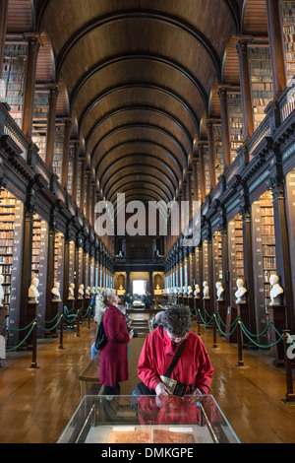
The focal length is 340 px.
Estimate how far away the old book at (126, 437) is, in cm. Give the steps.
Opposite edges: (108, 436), (150, 436)
Real size ≈ 21.2 cm
Apparent size = 150 − 108 = 42 px
Depth = focal length × real size ÷ apparent size = 340 × 21.2 ÷ 42 = 171.6 cm
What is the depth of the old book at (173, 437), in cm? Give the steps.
Opposite edges: (151, 435), (193, 436)
Real size ≈ 21.1 cm
Apparent size = √((193 − 151)² + (436 − 435)²) = 42 px
Depth = focal length × real size ÷ apparent size = 340 × 21.1 ÷ 42 = 170.8 cm
